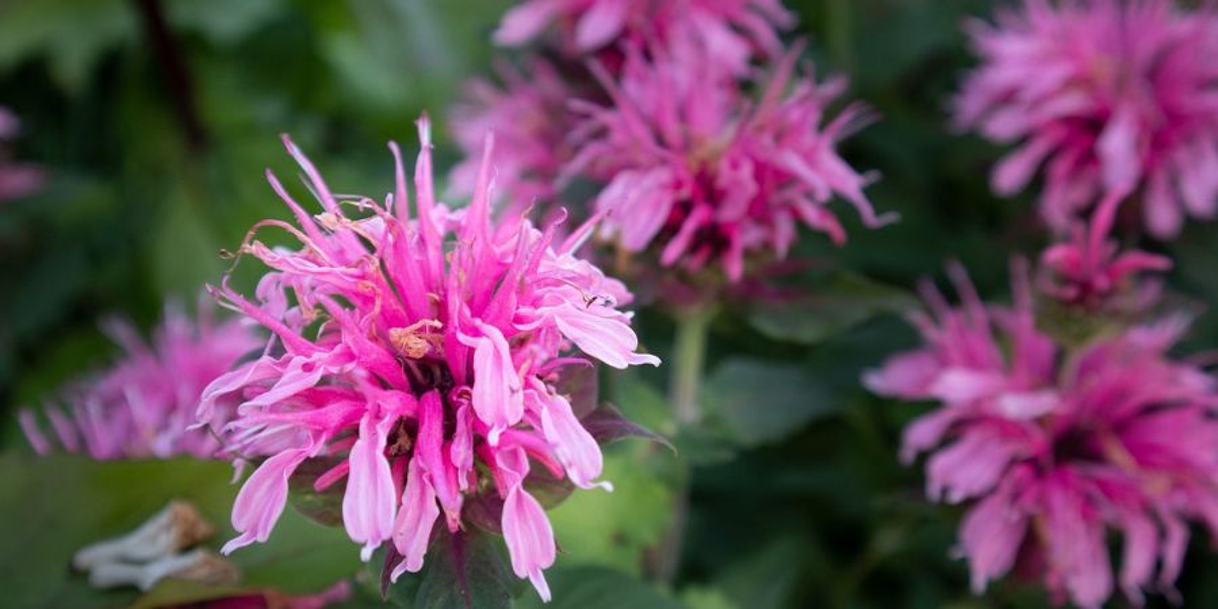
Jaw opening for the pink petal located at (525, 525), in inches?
0.2

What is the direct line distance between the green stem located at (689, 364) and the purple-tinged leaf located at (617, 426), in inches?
3.7

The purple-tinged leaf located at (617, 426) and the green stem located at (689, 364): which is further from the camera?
green stem

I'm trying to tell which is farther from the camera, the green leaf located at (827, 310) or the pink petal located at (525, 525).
green leaf

